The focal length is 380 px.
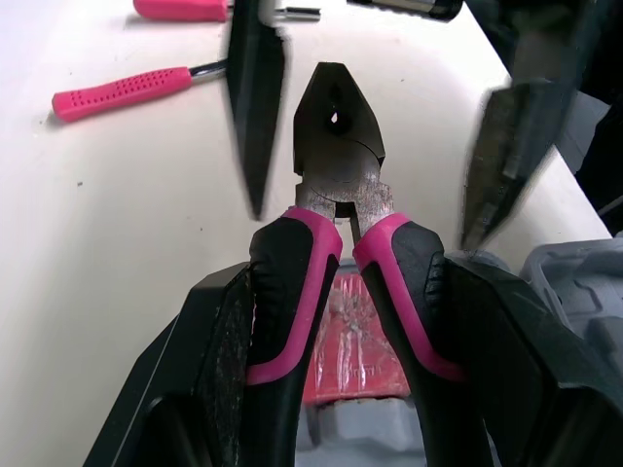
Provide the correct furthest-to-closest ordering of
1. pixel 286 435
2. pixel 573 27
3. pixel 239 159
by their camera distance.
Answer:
pixel 239 159
pixel 573 27
pixel 286 435

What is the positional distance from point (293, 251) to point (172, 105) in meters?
0.248

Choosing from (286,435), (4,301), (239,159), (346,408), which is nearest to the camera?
(286,435)

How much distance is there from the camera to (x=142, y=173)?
25.3 centimetres

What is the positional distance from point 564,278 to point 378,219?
0.491 feet

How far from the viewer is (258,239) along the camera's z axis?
9.4cm

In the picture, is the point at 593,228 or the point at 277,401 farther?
the point at 593,228

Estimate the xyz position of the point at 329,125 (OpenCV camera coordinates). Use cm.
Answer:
(0.5, -3.3, 11.6)

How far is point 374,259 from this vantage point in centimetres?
9.3

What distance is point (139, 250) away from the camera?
0.220 m

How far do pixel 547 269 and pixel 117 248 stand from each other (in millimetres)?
236

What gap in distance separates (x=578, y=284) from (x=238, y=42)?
19.7cm

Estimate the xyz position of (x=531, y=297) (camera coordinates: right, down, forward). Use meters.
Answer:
(0.039, 0.011, 0.068)

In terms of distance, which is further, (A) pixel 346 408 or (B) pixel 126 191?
(B) pixel 126 191

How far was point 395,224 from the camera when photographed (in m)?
0.098

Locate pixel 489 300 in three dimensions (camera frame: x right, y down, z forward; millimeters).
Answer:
(33, 12, 71)

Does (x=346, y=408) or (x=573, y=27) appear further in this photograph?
(x=346, y=408)

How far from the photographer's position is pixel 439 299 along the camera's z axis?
84mm

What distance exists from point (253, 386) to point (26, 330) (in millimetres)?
185

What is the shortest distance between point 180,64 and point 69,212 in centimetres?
16.0

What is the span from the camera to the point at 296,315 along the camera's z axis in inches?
3.24

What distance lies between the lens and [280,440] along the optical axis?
2.75 inches

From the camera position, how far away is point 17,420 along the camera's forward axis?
171 mm
